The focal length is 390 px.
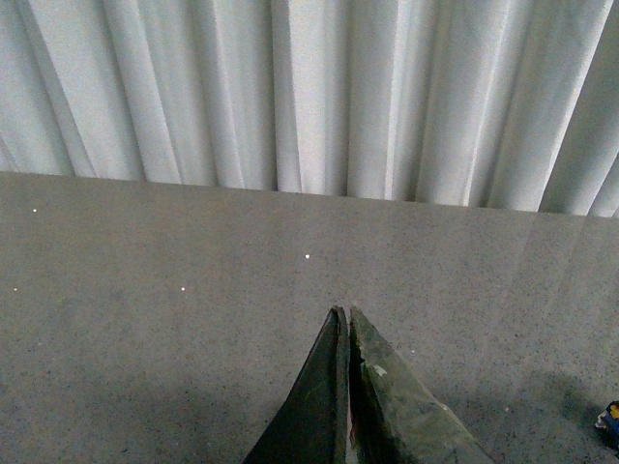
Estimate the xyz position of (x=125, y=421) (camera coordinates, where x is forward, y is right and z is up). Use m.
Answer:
(0.338, -0.163, -0.163)

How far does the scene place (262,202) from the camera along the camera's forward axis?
2.323 feet

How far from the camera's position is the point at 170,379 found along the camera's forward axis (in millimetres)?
377

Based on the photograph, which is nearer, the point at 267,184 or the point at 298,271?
the point at 298,271

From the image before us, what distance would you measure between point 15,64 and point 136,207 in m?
0.311

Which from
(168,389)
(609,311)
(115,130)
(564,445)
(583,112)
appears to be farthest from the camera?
(115,130)

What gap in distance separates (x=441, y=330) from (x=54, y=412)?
0.390m

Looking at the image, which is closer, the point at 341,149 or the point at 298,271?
the point at 298,271

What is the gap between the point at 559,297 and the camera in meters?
0.476

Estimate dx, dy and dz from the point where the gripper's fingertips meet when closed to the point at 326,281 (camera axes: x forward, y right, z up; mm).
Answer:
(405, 14, -36)

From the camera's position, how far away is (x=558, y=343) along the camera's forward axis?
1.342 ft

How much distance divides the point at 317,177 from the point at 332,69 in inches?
7.21

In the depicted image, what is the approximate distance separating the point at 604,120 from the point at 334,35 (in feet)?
1.400

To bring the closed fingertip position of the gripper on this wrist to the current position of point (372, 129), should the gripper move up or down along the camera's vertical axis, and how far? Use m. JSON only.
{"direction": "up", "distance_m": 0.198}

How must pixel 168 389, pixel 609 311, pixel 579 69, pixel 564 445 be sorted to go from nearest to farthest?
pixel 564 445 → pixel 168 389 → pixel 609 311 → pixel 579 69

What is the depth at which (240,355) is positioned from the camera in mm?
402

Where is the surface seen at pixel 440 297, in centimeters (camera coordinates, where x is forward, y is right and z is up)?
(47.8, 16.3, -7.4)

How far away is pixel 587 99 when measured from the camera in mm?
579

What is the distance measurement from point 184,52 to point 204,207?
0.254 meters

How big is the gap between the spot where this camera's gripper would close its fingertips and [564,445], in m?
0.326

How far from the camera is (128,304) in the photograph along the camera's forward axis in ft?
1.541

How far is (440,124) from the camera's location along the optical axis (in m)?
0.615

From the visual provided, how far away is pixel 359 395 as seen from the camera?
0.260 ft

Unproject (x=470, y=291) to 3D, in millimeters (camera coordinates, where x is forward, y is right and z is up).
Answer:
(487, 204, -68)

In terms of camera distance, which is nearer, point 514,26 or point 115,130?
point 514,26

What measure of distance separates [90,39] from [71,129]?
167 millimetres

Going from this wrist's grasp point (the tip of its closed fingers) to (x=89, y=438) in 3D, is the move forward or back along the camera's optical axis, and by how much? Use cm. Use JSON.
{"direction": "forward", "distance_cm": 22.3}
